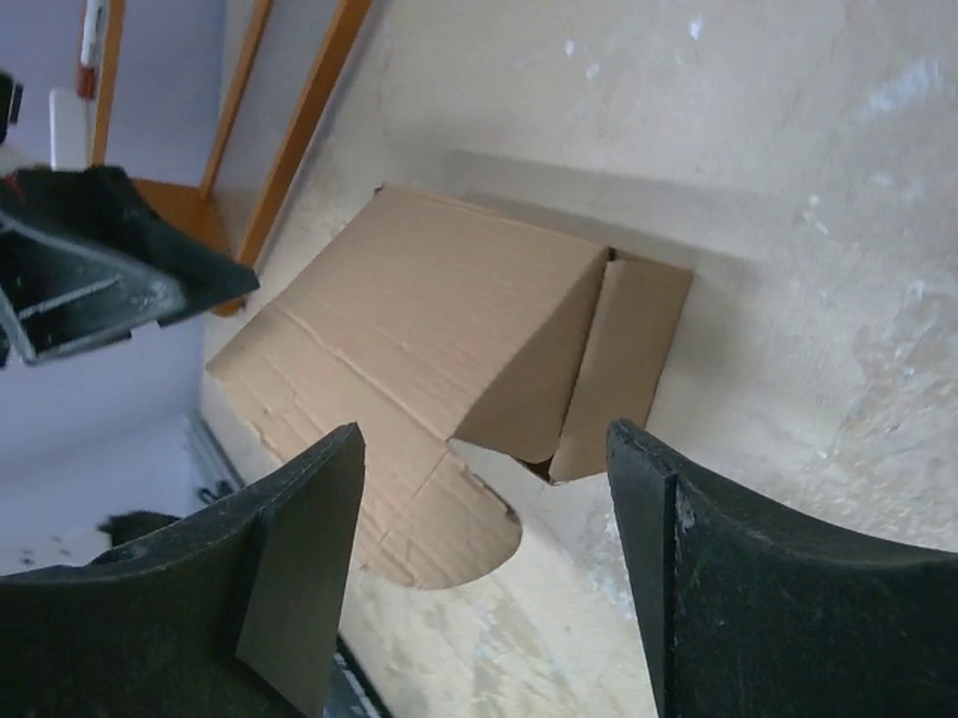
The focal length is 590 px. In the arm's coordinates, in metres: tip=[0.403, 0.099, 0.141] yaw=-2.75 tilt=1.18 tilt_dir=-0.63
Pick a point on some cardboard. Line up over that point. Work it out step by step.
Cardboard: at (446, 320)
Where the gripper would land: (741, 410)
Offset right in the image: about -0.073 m
Offset up in the image: about 0.036 m
Image right, in the arm's axes = (cos(yaw), sin(yaw)) = (cos(-2.75), sin(-2.75)) = (-0.924, -0.382)
Image up, in the arm's axes = (-sin(yaw), cos(yaw)) = (0.382, -0.924)
Move = offset right * image right + offset up * image up = -0.073 * (-0.924, -0.382) + 0.036 * (0.382, -0.924) = (0.081, -0.005) m
Target = tip + move = (0.403, 0.099) + (0.081, -0.005) = (0.484, 0.094) m
Length of the move = sqrt(0.081^2 + (-0.005)^2) = 0.081 m
Already lined up (within 0.02 m)? 0.081 >= 0.02, so no
